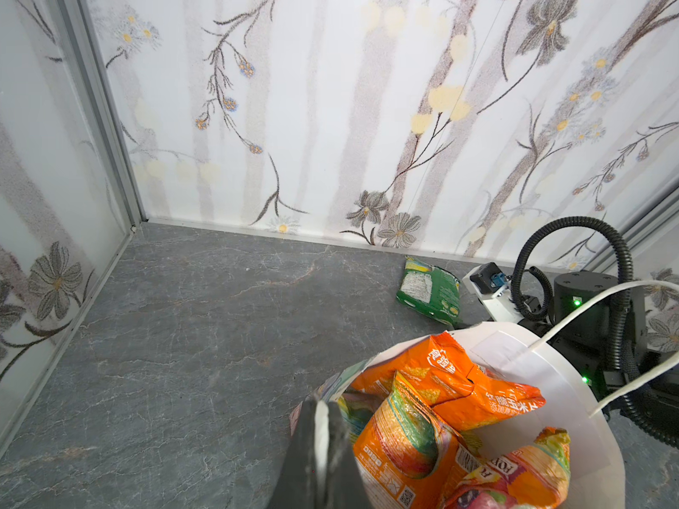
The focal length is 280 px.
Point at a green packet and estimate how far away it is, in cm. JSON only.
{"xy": [428, 292], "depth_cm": 56.8}
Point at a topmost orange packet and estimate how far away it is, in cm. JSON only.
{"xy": [473, 400], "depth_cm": 22.9}
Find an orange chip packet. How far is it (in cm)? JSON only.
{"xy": [411, 453], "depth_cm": 22.1}
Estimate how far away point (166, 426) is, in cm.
36.6
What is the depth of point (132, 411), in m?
0.369
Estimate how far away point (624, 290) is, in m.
0.264
